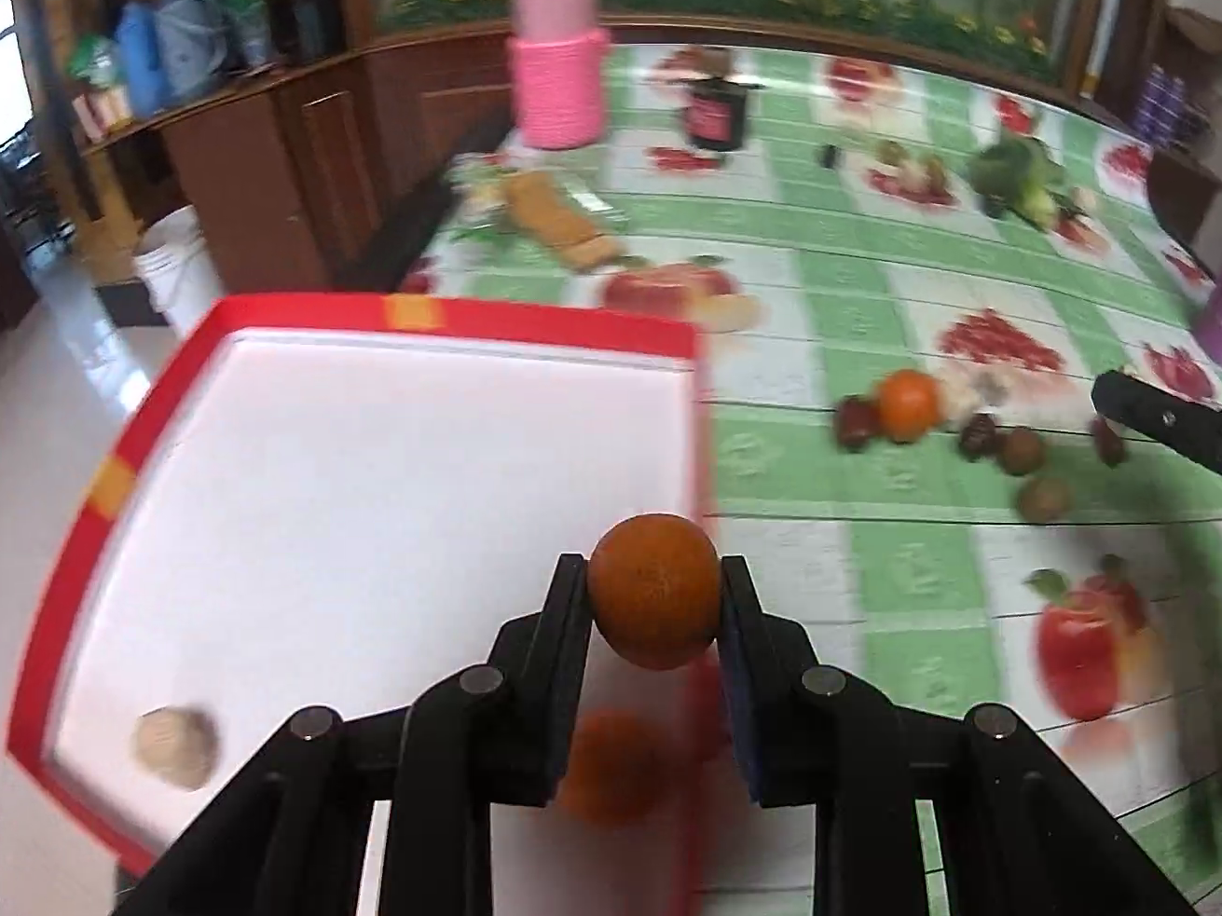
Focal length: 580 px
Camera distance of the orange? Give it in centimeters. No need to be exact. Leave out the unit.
10
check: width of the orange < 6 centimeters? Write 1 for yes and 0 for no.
1
